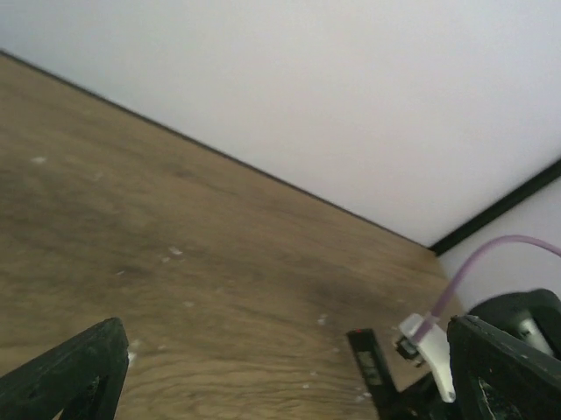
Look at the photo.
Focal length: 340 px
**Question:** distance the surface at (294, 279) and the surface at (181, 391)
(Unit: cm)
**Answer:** Roughly 24.1 centimetres

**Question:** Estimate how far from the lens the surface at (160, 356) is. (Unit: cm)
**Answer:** Roughly 33.1 centimetres

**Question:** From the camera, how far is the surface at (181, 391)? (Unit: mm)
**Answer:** Roughly 322 millimetres

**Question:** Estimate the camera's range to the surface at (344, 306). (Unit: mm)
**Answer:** Roughly 557 millimetres

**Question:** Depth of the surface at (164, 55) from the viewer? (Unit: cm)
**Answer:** Roughly 51.3 centimetres

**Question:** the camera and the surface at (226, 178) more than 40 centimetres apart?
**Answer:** Yes

